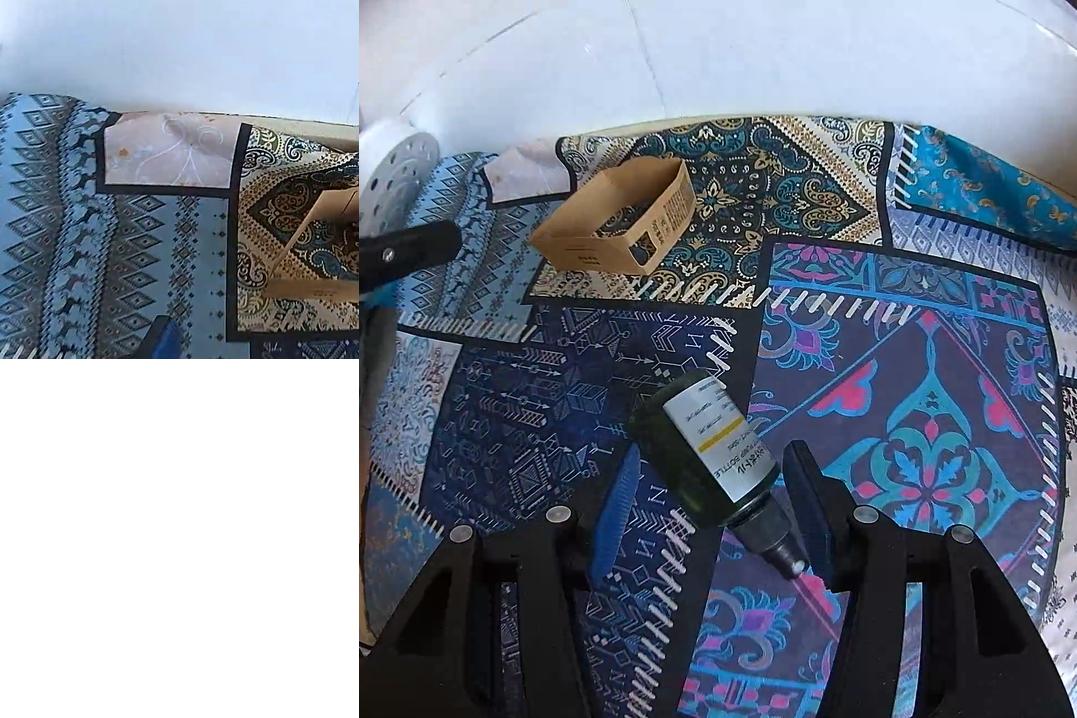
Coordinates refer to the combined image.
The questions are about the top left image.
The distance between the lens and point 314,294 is 193mm.
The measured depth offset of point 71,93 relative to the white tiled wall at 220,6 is 53mm.
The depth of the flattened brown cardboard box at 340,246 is 219mm.
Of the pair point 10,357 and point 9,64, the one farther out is point 9,64.
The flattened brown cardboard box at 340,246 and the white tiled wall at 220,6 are 173mm apart.
